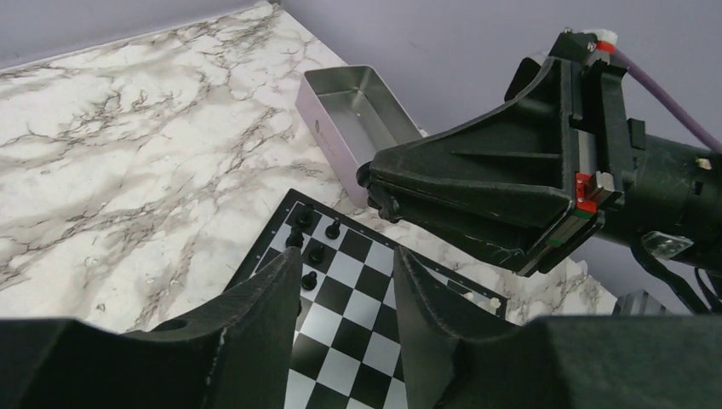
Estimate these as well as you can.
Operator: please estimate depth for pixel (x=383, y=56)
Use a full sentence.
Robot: The z-distance from the camera to pixel (x=383, y=56) is 0.60 m.
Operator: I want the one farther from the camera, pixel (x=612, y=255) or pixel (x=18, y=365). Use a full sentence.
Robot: Ranking pixel (x=612, y=255) and pixel (x=18, y=365) by depth, the farther comes out as pixel (x=612, y=255).
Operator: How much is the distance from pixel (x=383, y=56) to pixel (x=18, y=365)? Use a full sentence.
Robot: Between pixel (x=383, y=56) and pixel (x=18, y=365), the distance is 0.63 m.
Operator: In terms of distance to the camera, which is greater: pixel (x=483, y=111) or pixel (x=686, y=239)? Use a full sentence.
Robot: As for pixel (x=483, y=111) and pixel (x=686, y=239), the farther away is pixel (x=483, y=111).
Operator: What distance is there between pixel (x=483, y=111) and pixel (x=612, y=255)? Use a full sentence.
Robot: From pixel (x=483, y=111) to pixel (x=612, y=255) it is 0.28 m.
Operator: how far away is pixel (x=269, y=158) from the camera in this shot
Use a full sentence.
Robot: Pixel (x=269, y=158) is at a depth of 0.45 m.
